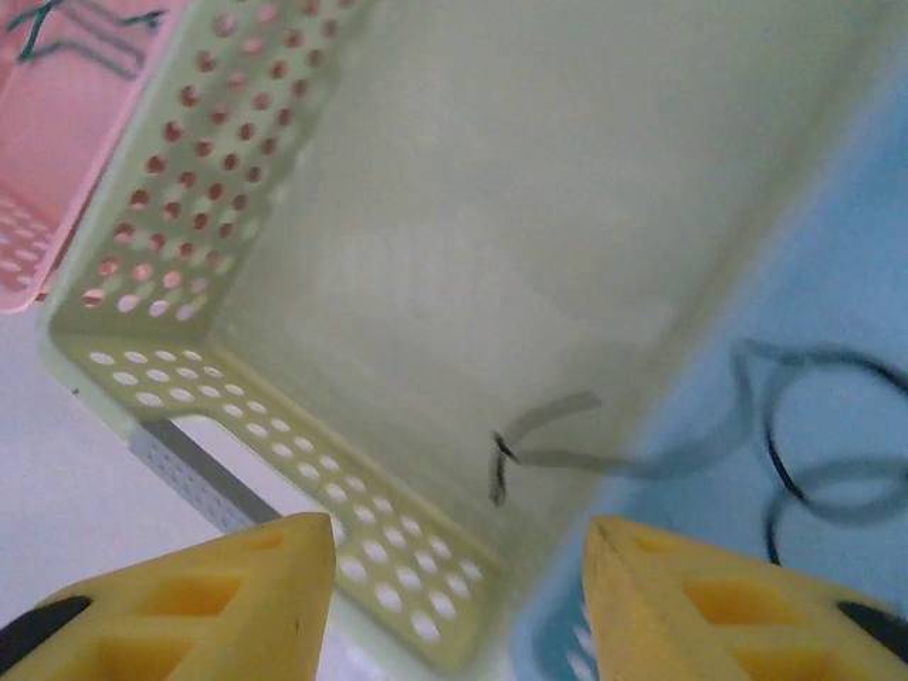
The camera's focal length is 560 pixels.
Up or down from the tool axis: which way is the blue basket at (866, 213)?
up
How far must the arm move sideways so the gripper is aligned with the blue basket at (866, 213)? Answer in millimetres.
144 millimetres right
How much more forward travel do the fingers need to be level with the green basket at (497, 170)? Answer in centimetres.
17.9 centimetres
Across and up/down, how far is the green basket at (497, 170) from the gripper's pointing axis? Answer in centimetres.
1.7 centimetres right; 3.0 centimetres up
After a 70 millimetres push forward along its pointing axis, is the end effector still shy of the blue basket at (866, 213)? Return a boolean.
true
